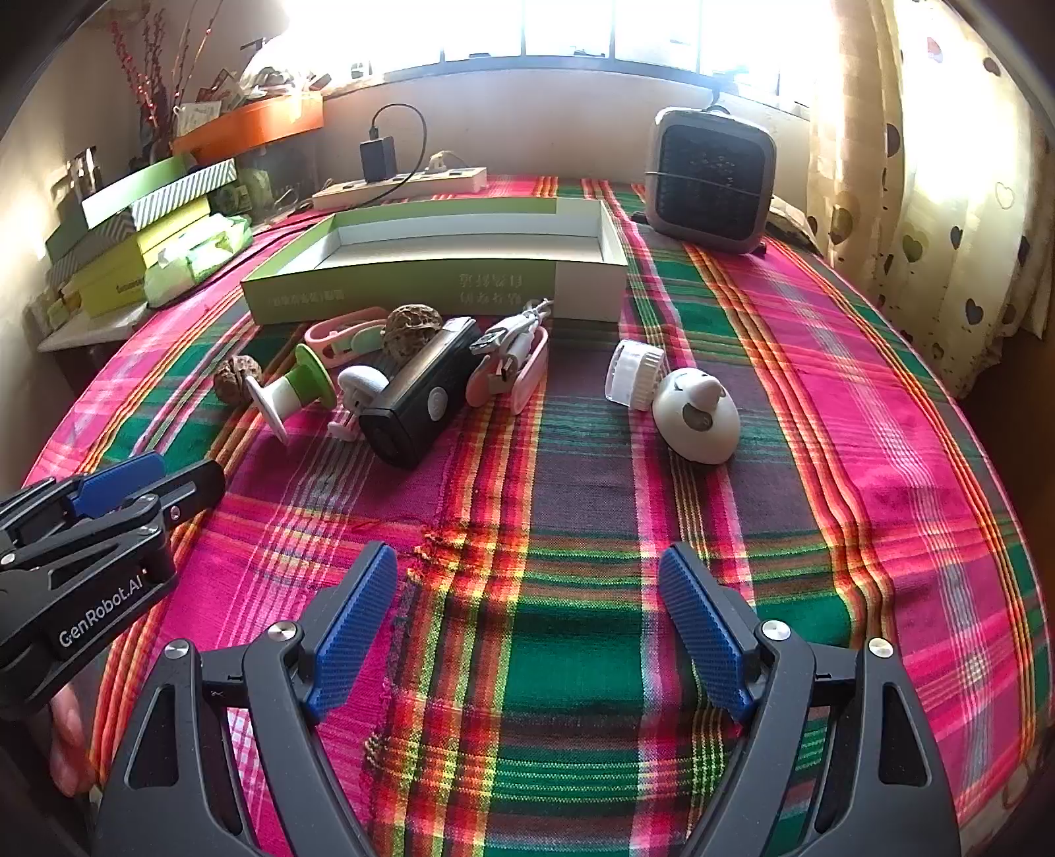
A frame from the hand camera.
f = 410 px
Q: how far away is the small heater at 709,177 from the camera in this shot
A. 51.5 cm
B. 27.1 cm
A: B. 27.1 cm
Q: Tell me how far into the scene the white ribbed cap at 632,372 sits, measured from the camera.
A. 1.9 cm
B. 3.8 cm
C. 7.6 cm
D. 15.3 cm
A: D. 15.3 cm
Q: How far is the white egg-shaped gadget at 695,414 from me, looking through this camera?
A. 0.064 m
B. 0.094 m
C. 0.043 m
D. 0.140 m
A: D. 0.140 m
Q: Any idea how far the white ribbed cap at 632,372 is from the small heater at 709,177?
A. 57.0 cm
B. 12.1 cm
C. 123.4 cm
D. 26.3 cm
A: D. 26.3 cm
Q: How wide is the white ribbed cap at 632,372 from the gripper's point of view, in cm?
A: 2.0 cm
